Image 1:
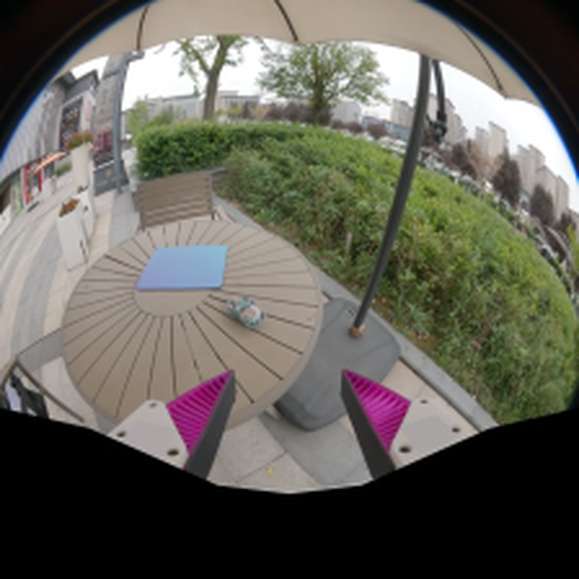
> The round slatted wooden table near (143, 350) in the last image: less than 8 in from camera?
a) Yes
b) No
b) No
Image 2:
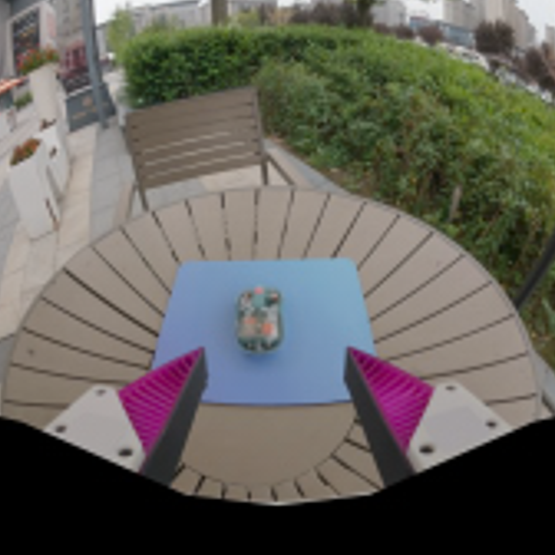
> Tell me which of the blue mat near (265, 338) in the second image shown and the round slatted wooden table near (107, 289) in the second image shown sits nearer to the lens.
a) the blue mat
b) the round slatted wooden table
a) the blue mat
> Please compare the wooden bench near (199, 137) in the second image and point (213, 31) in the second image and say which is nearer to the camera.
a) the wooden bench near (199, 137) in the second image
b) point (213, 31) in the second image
a) the wooden bench near (199, 137) in the second image
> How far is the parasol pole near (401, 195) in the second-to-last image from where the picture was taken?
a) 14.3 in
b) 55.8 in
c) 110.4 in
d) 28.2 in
d) 28.2 in
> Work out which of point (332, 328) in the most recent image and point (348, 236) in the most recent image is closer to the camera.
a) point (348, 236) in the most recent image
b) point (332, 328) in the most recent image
b) point (332, 328) in the most recent image
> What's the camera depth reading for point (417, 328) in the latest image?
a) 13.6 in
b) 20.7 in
a) 13.6 in
